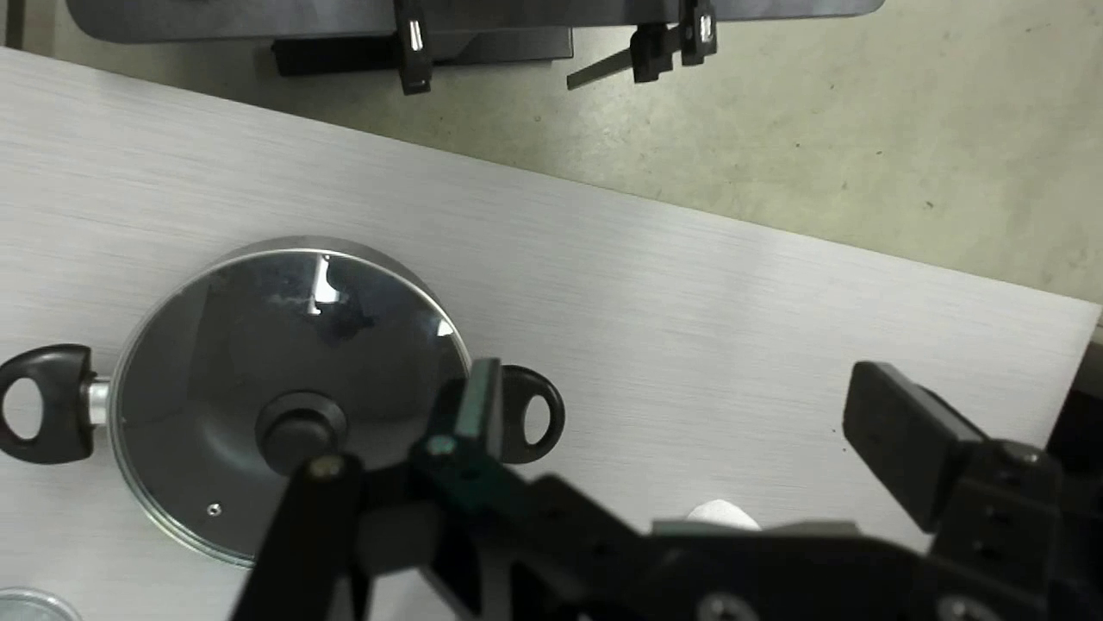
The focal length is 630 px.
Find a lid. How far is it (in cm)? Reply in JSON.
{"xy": [289, 363], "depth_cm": 44.0}
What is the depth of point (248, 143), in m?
0.507
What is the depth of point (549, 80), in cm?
137.9
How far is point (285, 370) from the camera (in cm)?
44.1
